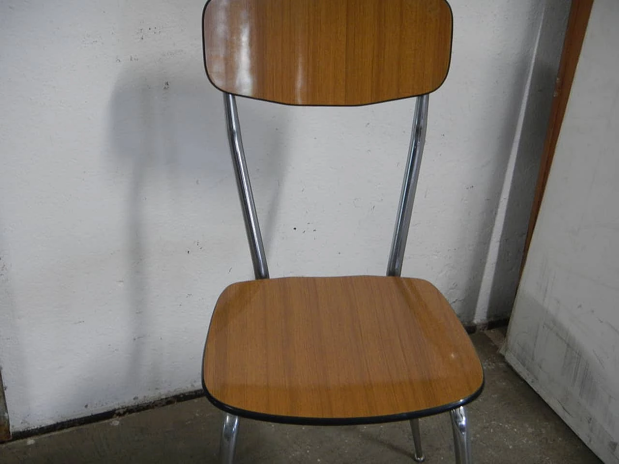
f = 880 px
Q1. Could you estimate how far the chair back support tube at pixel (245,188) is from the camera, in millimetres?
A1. about 1371 mm

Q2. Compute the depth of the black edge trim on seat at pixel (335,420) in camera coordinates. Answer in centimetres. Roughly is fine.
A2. about 113 cm

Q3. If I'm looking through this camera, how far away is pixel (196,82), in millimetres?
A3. about 1550 mm

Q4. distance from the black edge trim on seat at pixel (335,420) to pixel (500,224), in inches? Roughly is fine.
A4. about 39 in

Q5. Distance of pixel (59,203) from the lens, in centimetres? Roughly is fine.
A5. about 153 cm

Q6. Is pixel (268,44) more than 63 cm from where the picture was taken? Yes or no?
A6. yes

